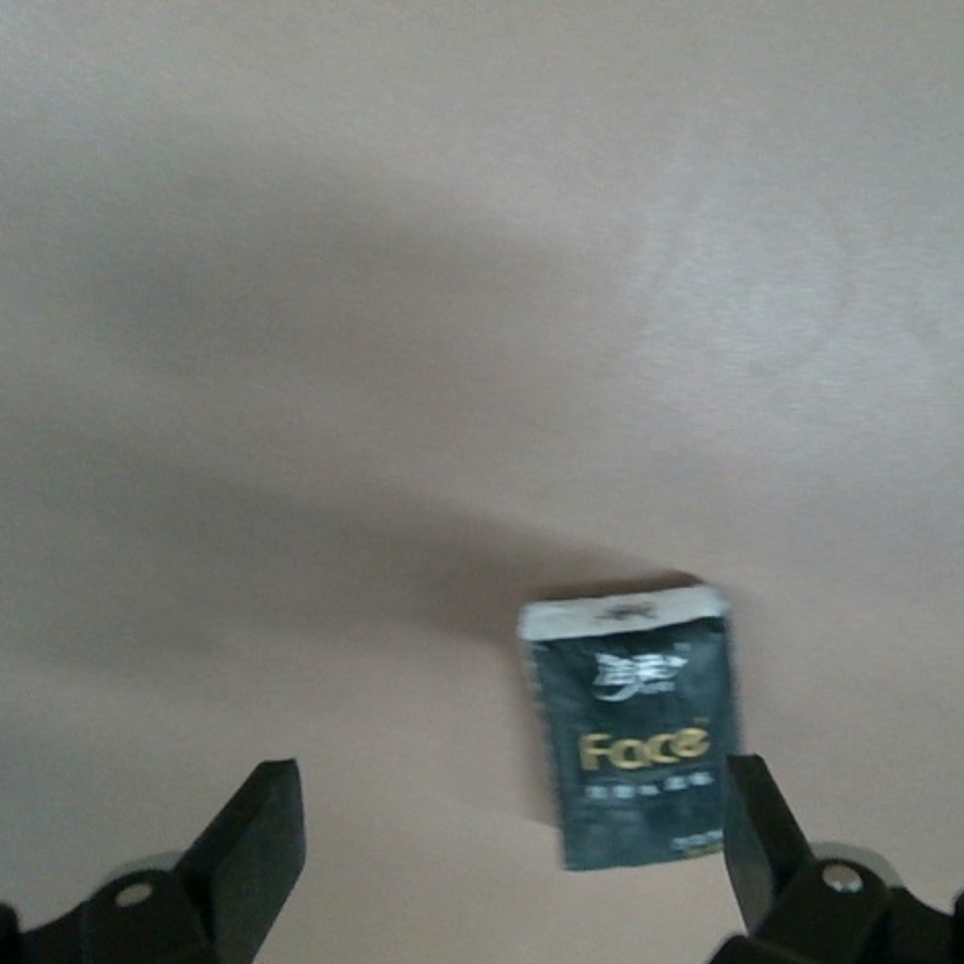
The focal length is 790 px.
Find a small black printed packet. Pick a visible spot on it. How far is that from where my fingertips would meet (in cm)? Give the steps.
Where the fingertips would meet: at (512, 777), depth ≈ 16.4 cm
Small black printed packet: at (633, 725), depth ≈ 19.6 cm
Forward = object depth − fingertip depth = 19.6 − 16.4 = 3.2 cm
Right of the fingertips ≈ 2.8 cm
Down from the fingertips ≈ -0.1 cm
Distance = √(forward² + right² + down²) = √(3.2² + 2.8² + (-0.1)²) = 4.3 cm
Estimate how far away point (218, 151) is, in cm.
18.4
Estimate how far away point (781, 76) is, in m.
0.186
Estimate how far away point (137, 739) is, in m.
0.221
